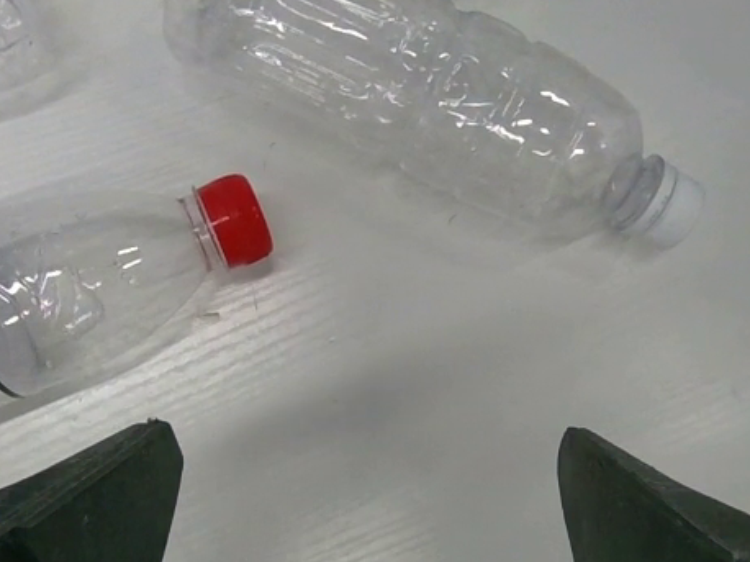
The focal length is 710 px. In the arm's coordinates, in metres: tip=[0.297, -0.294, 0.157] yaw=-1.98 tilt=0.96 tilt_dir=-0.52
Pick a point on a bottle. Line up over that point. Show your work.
Bottle: at (28, 299)
Spot straight below the gripper: (324, 420)
Error right in the image ≈ -0.101 m
Error up in the image ≈ 0.040 m
Image right, in the arm's axes = (cos(yaw), sin(yaw)) = (cos(-1.98), sin(-1.98)) = (-0.398, -0.917)
Image up, in the arm's axes = (-sin(yaw), cos(yaw)) = (0.917, -0.398)
Move = error right × image right + error up × image up = -0.101 × (-0.398, -0.917) + 0.040 × (0.917, -0.398) = (0.077, 0.077) m
New position = tip + move = (0.297, -0.294) + (0.077, 0.077) = (0.374, -0.217) m
Length of the move = √(0.077² + 0.077²) = 0.109 m
Lined up already (within 0.02 m)? 0.109 ≥ 0.02, so no
